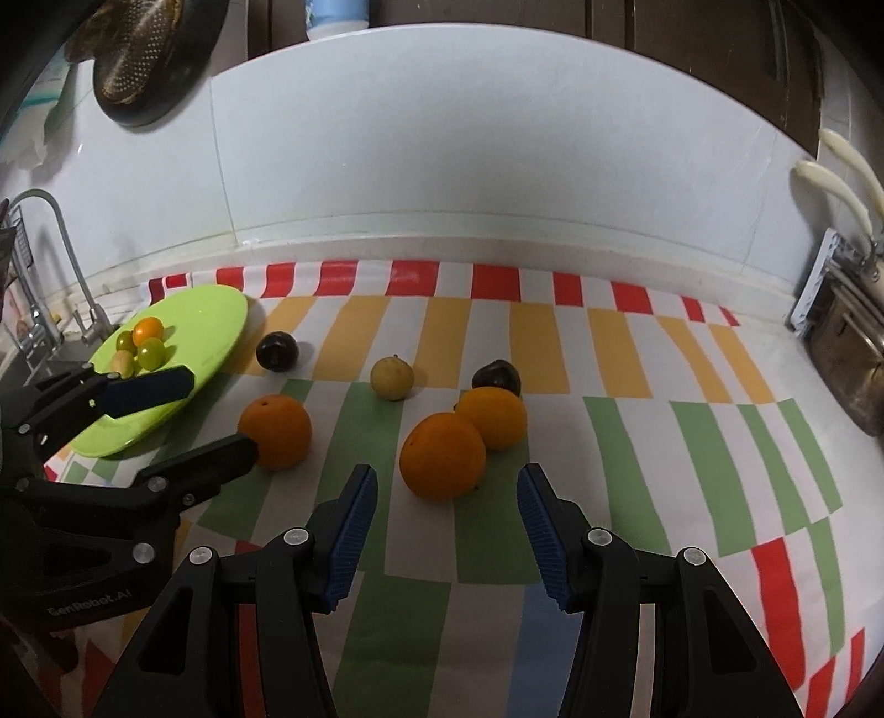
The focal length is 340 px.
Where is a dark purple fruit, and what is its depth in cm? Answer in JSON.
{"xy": [277, 350], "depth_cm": 20.5}
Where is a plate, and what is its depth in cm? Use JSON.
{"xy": [204, 320], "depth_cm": 25.4}
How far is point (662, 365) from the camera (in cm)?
22.5
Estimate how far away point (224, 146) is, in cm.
22.1
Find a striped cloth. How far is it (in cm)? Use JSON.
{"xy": [658, 425], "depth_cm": 18.4}
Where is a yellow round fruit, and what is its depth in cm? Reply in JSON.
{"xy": [492, 410], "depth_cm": 16.0}
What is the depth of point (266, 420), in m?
0.148
